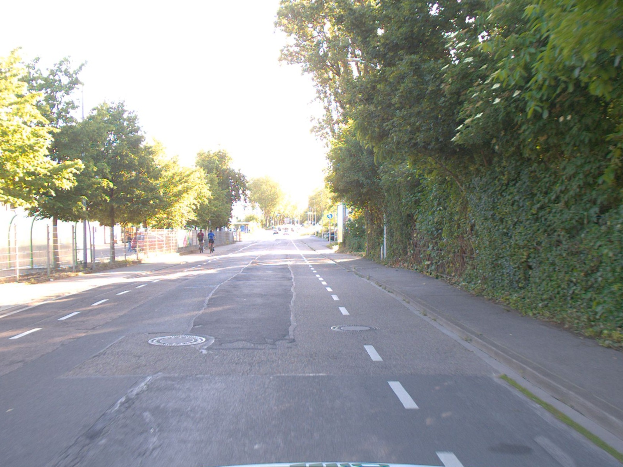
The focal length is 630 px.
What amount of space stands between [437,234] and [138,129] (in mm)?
17252

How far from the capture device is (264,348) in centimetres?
791

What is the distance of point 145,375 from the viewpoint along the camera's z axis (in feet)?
21.4

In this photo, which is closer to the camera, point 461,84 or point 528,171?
point 461,84

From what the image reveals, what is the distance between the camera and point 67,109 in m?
23.1

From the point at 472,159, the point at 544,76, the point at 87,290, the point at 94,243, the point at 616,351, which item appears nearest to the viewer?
the point at 616,351

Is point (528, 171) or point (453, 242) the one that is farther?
point (453, 242)

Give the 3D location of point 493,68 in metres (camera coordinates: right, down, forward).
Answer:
(2.88, -2.49, 9.95)

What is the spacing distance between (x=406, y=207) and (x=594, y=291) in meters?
13.7

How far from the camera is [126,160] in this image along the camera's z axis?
2875 centimetres

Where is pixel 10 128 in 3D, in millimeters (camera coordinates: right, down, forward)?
(-7300, -2424, 15179)

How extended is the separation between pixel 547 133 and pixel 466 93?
1659 millimetres

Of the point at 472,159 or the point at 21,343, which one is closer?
the point at 21,343

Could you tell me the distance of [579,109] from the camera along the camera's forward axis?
8612 millimetres

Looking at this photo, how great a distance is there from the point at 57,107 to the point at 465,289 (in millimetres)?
16991

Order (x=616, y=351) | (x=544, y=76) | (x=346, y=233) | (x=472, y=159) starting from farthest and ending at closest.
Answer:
(x=346, y=233) → (x=472, y=159) → (x=544, y=76) → (x=616, y=351)

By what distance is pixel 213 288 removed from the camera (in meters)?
16.0

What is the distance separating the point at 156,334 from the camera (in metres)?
9.05

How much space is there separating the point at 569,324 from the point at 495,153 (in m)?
4.71

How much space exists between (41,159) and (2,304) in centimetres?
450

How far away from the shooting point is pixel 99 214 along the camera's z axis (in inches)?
1199

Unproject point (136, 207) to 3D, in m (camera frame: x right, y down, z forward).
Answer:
(-8.32, -1.18, 29.81)

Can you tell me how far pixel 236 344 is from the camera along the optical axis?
26.9 ft
